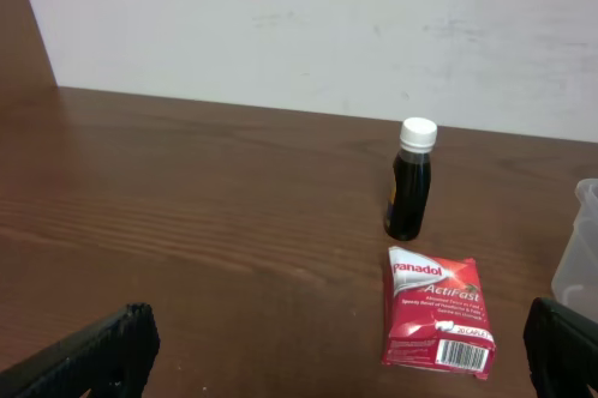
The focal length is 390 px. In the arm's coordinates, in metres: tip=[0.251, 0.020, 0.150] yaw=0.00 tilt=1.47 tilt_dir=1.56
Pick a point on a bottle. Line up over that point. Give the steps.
Bottle: at (407, 200)
Spot straight below the gripper: below the picture
Error right in the picture: about 0.077 m
Error up in the picture: about 0.222 m
Picture right, in the arm's axes = (cos(yaw), sin(yaw)) = (cos(0.00), sin(0.00)) = (1.000, 0.000)
Picture up, in the arm's axes = (-sin(yaw), cos(yaw)) = (0.000, 1.000)
Move = error right * picture right + error up * picture up = 0.077 * (1.000, 0.000) + 0.222 * (0.000, 1.000) = (0.077, 0.222) m
Target = tip + move = (0.251, 0.020) + (0.077, 0.222) = (0.328, 0.242) m
Distance to move = sqrt(0.077^2 + 0.222^2) = 0.235 m
Lined up before the move (within 0.02 m)? 0.235 >= 0.02, so no
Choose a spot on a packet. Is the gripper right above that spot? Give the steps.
Packet: at (440, 338)
Spot straight below the gripper: below the picture
Error right in the picture: about 0.081 m
Error up in the picture: about 0.095 m
Picture right, in the arm's axes = (cos(yaw), sin(yaw)) = (cos(0.00), sin(0.00)) = (1.000, 0.000)
Picture up, in the arm's axes = (-sin(yaw), cos(yaw)) = (0.000, 1.000)
Move = error right * picture right + error up * picture up = 0.081 * (1.000, 0.000) + 0.095 * (0.000, 1.000) = (0.081, 0.095) m
Target = tip + move = (0.251, 0.020) + (0.081, 0.095) = (0.332, 0.115) m
Distance to move = sqrt(0.081^2 + 0.095^2) = 0.125 m
Lined up (within 0.02 m)? 0.125 >= 0.02, so no
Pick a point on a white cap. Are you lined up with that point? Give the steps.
White cap: at (418, 128)
Spot straight below the gripper: below the picture
Error right in the picture: about 0.075 m
Error up in the picture: about 0.232 m
Picture right, in the arm's axes = (cos(yaw), sin(yaw)) = (cos(0.00), sin(0.00)) = (1.000, 0.000)
Picture up, in the arm's axes = (-sin(yaw), cos(yaw)) = (0.000, 1.000)
Move = error right * picture right + error up * picture up = 0.075 * (1.000, 0.000) + 0.232 * (0.000, 1.000) = (0.075, 0.232) m
Target = tip + move = (0.251, 0.020) + (0.075, 0.232) = (0.326, 0.252) m
Distance to move = sqrt(0.075^2 + 0.232^2) = 0.244 m
Lined up (within 0.02 m)? 0.244 >= 0.02, so no
